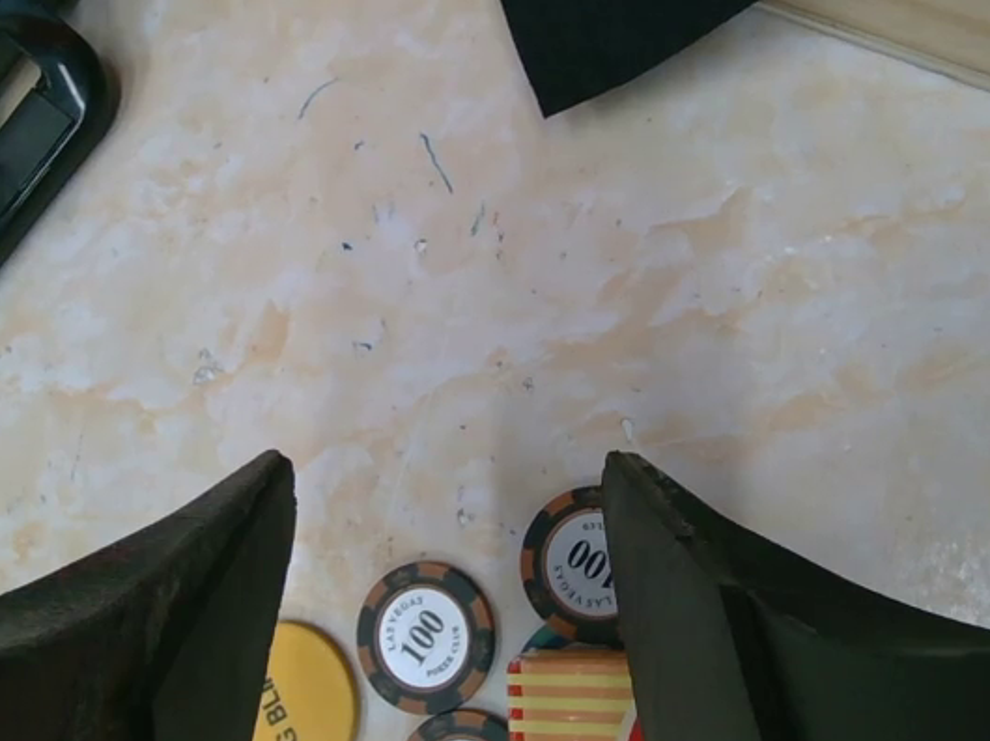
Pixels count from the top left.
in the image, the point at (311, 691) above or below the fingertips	below
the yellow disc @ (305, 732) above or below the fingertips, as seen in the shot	below
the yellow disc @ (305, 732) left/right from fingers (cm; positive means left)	4
